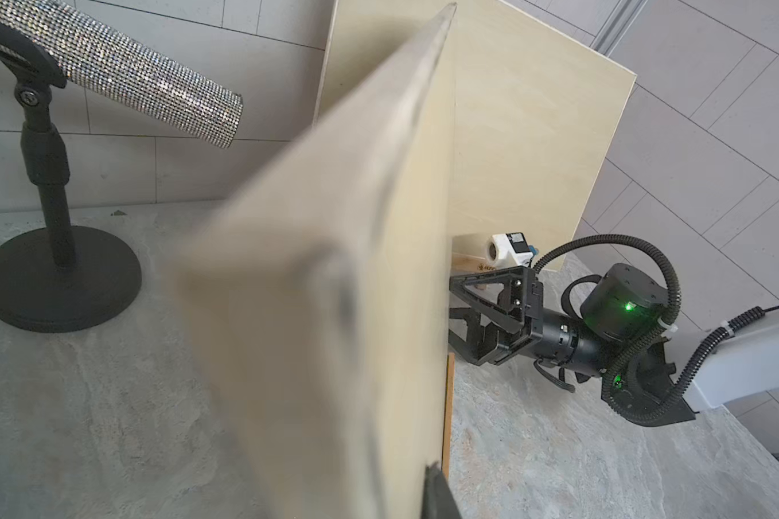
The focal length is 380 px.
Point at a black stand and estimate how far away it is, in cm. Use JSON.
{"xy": [62, 276], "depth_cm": 34.2}
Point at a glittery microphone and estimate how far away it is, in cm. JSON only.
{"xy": [93, 58], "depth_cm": 22.8}
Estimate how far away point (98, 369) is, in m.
0.317
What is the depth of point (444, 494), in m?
0.084
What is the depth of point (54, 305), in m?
0.324
